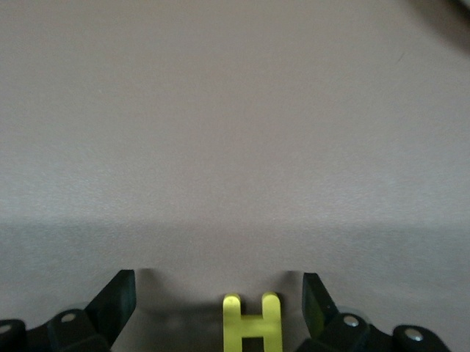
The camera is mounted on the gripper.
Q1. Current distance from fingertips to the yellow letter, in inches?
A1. 1.1 inches

